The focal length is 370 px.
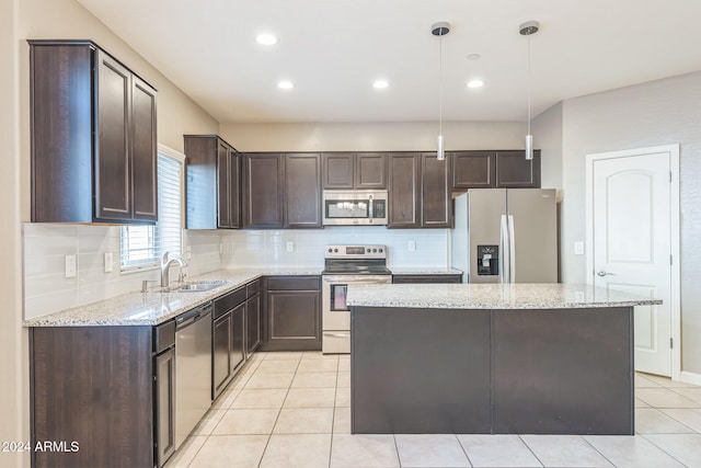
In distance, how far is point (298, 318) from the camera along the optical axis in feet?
13.7

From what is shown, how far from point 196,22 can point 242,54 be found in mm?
465

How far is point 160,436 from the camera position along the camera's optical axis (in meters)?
1.98

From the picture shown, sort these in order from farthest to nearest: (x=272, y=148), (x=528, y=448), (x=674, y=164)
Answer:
(x=272, y=148)
(x=674, y=164)
(x=528, y=448)

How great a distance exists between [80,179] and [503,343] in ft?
8.62

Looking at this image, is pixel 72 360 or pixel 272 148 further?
pixel 272 148

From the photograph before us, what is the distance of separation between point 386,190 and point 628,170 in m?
2.41

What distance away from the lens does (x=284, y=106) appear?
4.09 metres

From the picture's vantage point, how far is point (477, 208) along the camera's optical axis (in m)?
3.86

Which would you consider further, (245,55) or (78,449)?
(245,55)

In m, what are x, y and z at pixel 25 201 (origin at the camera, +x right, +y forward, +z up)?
(-1.62, 1.84, 0.16)

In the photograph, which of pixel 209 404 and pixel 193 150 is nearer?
pixel 209 404

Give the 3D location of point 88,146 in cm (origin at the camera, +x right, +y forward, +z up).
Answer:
(-133, 186, 44)

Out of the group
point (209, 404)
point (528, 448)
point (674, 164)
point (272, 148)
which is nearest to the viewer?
point (528, 448)

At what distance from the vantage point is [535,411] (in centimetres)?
242

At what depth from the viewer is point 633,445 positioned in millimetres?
2293

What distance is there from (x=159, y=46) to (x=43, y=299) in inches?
76.4

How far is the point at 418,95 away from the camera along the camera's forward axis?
12.4 ft

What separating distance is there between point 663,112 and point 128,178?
4.40 m

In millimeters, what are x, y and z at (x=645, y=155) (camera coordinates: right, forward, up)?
(2770, 3455, 740)

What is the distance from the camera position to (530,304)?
87.4 inches

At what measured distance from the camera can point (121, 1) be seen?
7.30ft

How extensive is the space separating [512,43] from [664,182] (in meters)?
2.02
